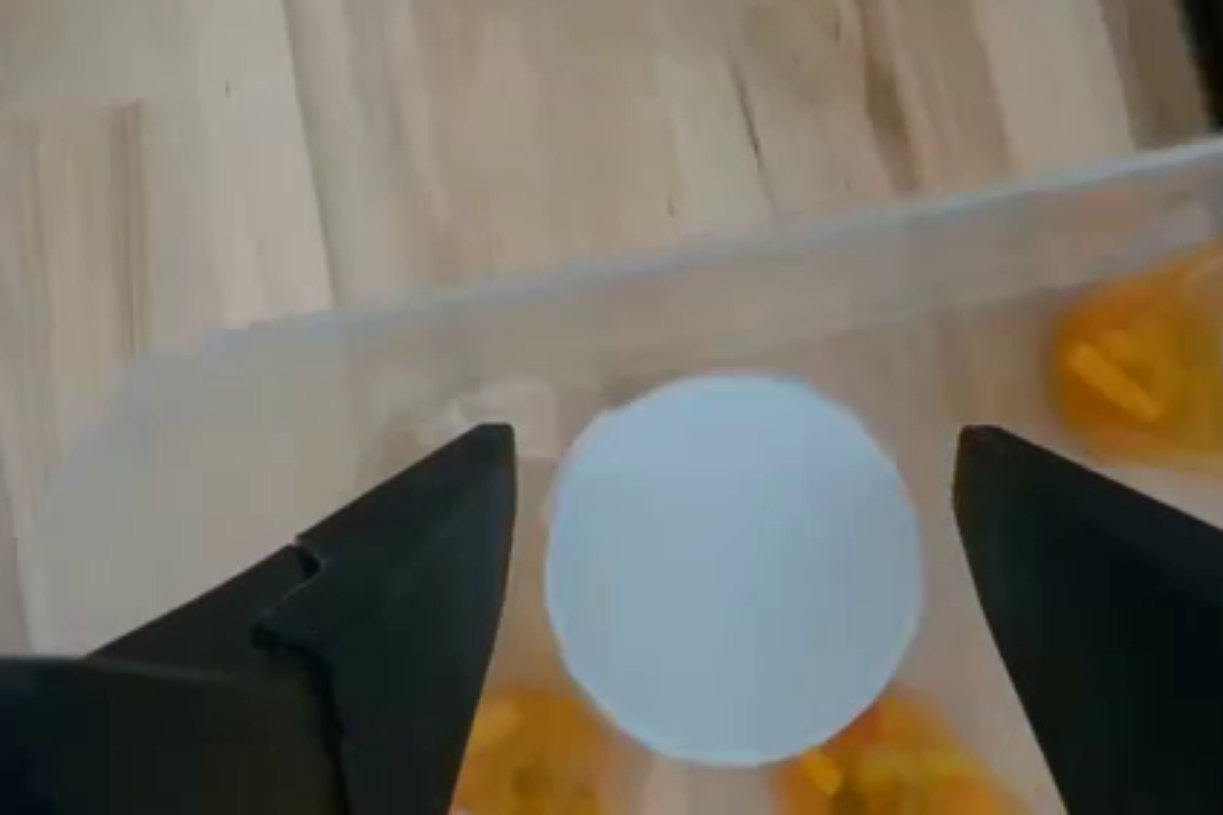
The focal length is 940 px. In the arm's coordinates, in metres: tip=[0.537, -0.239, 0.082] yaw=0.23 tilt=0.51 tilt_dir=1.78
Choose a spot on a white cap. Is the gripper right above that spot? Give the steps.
White cap: at (732, 565)
Where the gripper would land: (753, 460)
Gap right in the picture ≈ -0.003 m
Gap up in the picture ≈ -0.012 m
Picture right, in the arm's axes = (cos(yaw), sin(yaw)) = (cos(0.23), sin(0.23)) = (0.974, 0.228)
Picture up, in the arm's axes = (-sin(yaw), cos(yaw)) = (-0.228, 0.974)
Move = gap right · picture right + gap up · picture up = -0.003 · (0.974, 0.228) + (-0.012) · (-0.228, 0.974) = (0.000, -0.012) m
New position = tip + move = (0.537, -0.239) + (0.000, -0.012) = (0.537, -0.251) m
Length of the move = √(0.000² + (-0.012)²) = 0.012 m
Lined up (within 0.02 m)? 0.012 < 0.02, so yes
